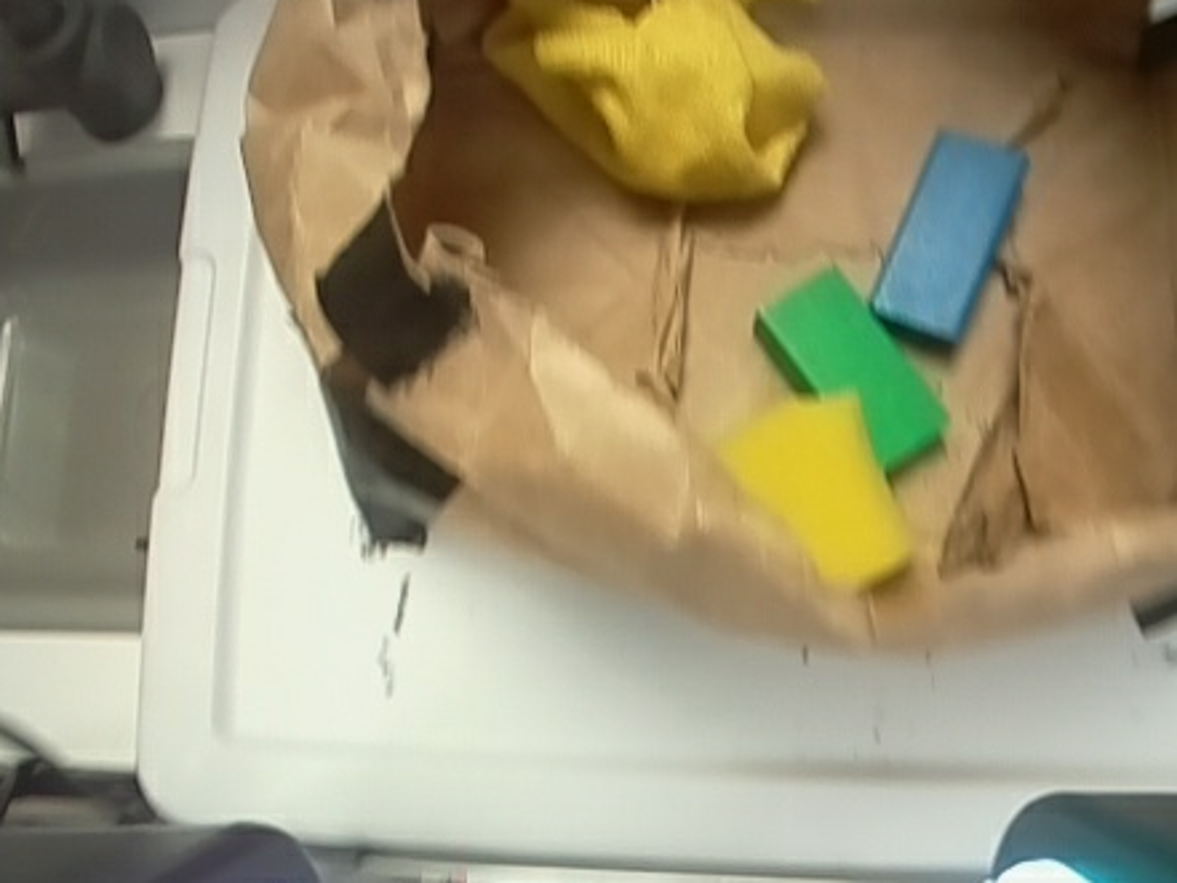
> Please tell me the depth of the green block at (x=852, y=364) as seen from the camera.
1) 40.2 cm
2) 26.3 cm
2
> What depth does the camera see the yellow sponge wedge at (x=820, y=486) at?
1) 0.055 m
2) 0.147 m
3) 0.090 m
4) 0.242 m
4
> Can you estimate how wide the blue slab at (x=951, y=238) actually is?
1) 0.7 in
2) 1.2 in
2
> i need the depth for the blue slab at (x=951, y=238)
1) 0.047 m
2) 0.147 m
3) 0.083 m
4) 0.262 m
4
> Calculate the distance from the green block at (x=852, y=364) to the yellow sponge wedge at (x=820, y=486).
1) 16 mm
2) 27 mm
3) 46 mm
3
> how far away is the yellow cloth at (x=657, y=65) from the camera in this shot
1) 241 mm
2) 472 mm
1
